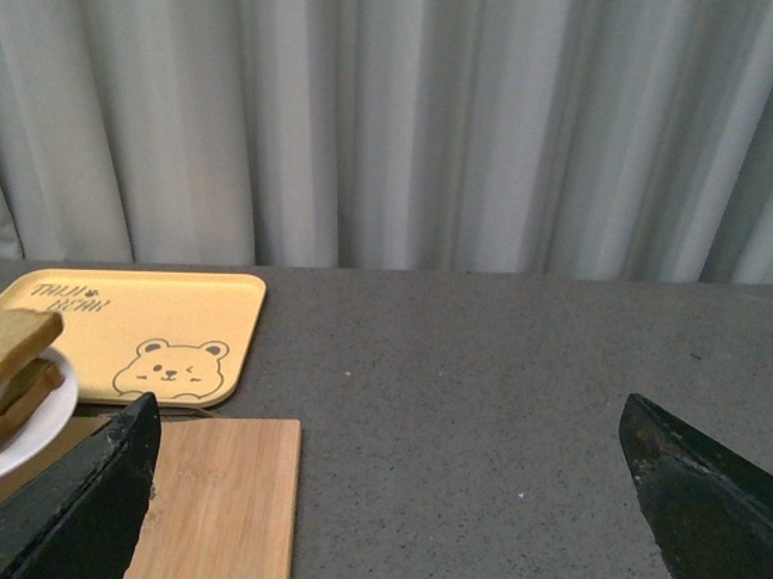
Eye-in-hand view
- the plate at (x=48, y=419) lateral position vs fingertips: left: 20 centimetres
- the plate at (x=48, y=419) vertical alignment error from the gripper's centerline, hand camera: down: 20 centimetres
- range to the plate at (x=48, y=419): 38 centimetres
